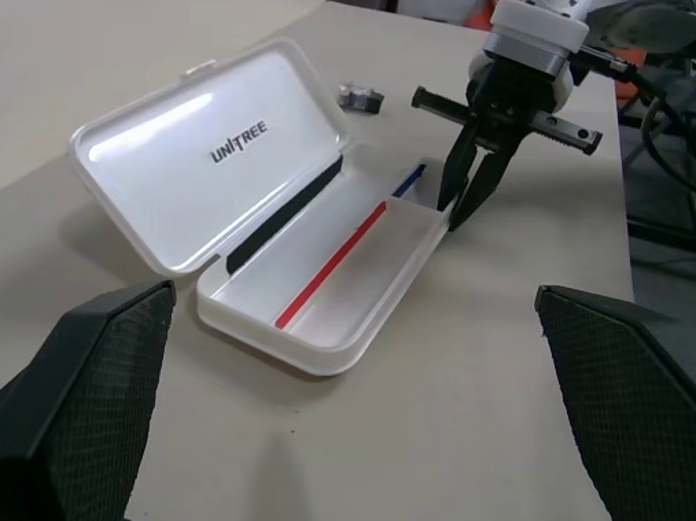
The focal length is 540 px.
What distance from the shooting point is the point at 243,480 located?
21.3 cm

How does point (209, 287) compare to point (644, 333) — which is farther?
point (209, 287)

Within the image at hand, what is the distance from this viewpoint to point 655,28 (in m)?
0.345

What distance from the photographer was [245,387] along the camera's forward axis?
24.9cm

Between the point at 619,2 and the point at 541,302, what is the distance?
0.300 meters

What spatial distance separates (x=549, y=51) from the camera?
0.304m

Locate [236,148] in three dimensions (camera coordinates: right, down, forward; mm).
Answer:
(-66, -66, 319)

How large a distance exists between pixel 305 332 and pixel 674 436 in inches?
8.58

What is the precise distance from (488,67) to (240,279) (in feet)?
0.630

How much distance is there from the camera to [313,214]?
0.361m

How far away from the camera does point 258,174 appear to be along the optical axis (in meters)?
0.330

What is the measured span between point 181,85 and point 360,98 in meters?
0.231

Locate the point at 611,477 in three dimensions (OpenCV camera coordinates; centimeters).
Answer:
(3.8, 3.1, 7.9)

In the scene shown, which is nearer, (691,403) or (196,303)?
(691,403)

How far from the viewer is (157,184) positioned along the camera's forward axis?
0.893ft

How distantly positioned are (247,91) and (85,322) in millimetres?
288

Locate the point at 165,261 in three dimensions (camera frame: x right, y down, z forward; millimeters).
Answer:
(-91, 0, 266)

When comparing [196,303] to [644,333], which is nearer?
[644,333]

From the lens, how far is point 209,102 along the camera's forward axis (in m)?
0.308

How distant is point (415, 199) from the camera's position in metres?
0.400

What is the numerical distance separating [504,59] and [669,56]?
0.486ft
